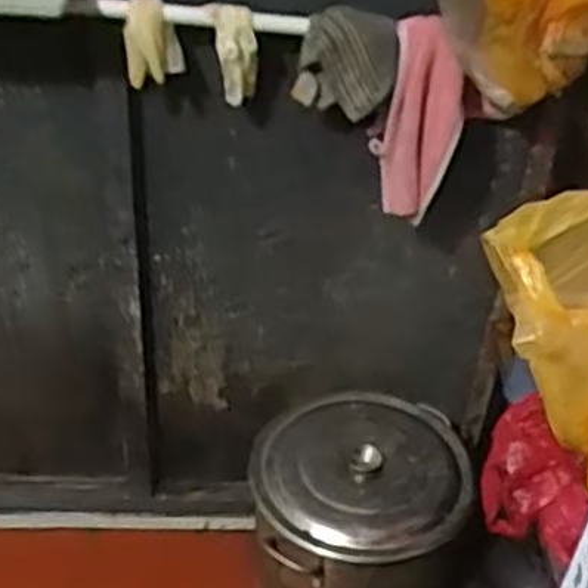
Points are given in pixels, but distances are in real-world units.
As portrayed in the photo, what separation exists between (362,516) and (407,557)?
0.103 m

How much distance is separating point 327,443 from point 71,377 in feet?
1.742

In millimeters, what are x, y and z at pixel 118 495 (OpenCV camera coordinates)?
(-367, 423, 1969)

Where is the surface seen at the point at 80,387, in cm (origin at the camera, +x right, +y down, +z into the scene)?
(-40.9, 18.1, 182.4)

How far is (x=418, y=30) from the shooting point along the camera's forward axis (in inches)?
50.77

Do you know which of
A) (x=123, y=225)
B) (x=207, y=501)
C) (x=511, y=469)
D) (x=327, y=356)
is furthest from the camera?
(x=207, y=501)

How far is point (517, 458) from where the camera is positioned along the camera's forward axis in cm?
123.7

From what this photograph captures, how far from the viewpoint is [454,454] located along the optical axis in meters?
1.572

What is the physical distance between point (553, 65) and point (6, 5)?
2.257 feet

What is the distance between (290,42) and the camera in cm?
132.9

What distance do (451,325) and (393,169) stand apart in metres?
0.441

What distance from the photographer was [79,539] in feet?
6.507

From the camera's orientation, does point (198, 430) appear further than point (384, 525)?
Yes

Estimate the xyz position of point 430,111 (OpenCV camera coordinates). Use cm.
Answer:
(19.1, -25.4, 132.6)

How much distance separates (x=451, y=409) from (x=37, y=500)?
88.3cm

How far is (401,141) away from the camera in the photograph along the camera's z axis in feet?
4.496

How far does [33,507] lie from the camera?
77.82 inches

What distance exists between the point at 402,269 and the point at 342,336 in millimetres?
172

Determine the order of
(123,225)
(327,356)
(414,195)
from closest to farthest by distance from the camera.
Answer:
(414,195), (123,225), (327,356)

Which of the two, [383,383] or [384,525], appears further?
[383,383]

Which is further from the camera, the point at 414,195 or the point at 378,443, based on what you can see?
the point at 378,443

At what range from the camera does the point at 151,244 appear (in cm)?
162.2

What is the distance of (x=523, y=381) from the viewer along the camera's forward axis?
1.314 metres
